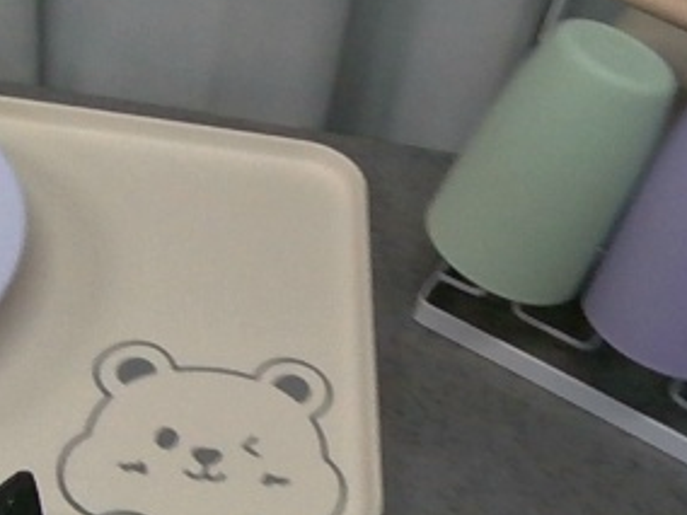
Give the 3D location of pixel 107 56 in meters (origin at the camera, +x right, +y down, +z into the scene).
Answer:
(-0.138, -0.117, 0.565)

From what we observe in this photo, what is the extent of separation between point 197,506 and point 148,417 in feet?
0.160

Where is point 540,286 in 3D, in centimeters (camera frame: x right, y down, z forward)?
(8.6, 1.3, 42.2)

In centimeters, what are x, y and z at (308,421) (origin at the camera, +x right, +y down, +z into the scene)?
(-1.5, 7.2, 42.1)

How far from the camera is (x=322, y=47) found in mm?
570

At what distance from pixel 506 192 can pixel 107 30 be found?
27.0 cm

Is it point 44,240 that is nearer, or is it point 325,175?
point 44,240

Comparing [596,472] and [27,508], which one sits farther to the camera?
[596,472]

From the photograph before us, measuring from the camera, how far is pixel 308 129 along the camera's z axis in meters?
0.606

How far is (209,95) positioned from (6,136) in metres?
0.120

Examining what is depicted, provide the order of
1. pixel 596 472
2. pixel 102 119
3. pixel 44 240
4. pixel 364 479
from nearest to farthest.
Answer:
pixel 364 479
pixel 596 472
pixel 44 240
pixel 102 119

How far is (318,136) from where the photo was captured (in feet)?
1.971

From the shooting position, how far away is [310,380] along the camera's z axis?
0.440 metres

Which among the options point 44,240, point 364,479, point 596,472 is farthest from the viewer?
point 44,240

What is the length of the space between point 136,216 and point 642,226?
0.254m

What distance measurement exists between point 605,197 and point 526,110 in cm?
4.9

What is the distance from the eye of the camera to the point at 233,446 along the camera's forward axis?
1.322ft

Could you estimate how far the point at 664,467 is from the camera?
446 millimetres

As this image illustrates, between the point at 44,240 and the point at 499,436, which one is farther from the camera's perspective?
the point at 44,240

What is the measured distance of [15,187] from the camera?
0.451 meters

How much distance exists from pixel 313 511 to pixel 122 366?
4.27 inches

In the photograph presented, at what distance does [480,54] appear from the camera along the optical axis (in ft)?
1.875

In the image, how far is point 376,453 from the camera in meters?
0.405
